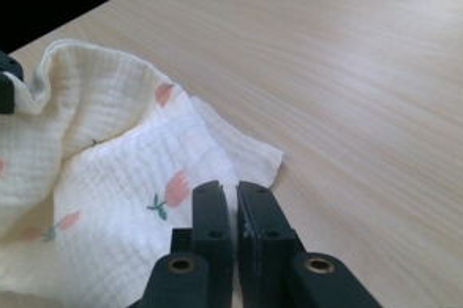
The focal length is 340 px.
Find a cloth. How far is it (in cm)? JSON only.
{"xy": [86, 182], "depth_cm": 19.2}
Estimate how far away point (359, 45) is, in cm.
29.1
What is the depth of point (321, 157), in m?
0.225
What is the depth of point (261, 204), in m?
0.091
